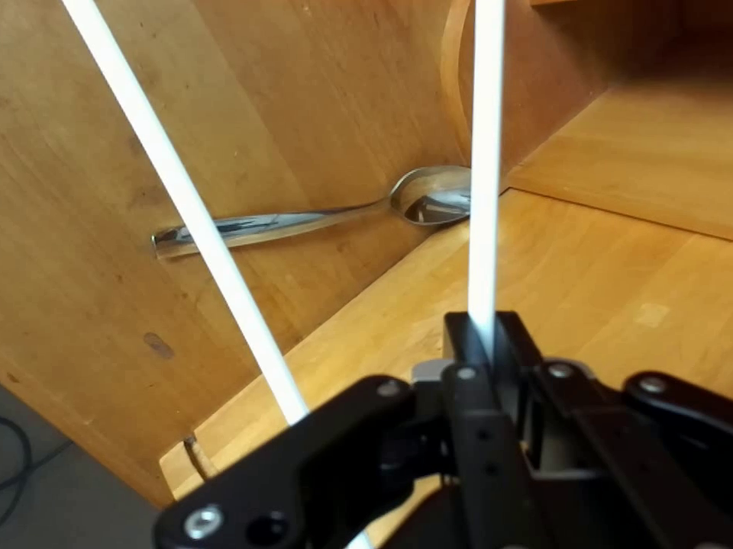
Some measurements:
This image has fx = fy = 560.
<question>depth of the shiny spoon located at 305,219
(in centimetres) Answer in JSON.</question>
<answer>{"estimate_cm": 32.5}</answer>
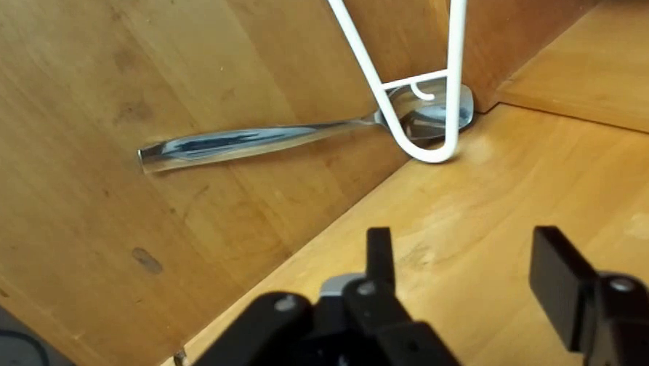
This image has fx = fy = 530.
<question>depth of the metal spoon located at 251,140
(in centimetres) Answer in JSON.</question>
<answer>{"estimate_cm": 30.4}</answer>
